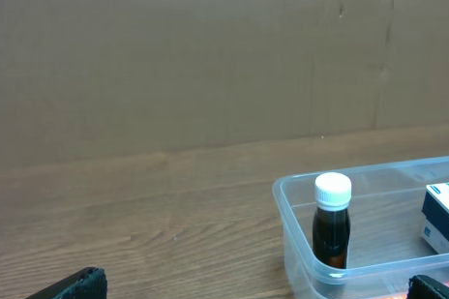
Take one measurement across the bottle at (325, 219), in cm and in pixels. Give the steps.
Real size ~ 2.9 cm
Opposite edges: (313, 219), (348, 221)
Size in pixels = sqrt((348 - 313)**2 + (221 - 219)**2) = 35 px
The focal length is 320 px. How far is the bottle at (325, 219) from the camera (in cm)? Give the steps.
Depth = focal length * real size / size in pixels = 320 * 2.9 / 35 = 26.5 cm
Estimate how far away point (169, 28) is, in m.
0.509
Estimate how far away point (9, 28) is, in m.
0.469
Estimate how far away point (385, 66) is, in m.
0.606
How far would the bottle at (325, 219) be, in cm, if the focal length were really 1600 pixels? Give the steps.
Depth = focal length * real size / size in pixels = 1600 * 2.9 / 35 = 132.6 cm
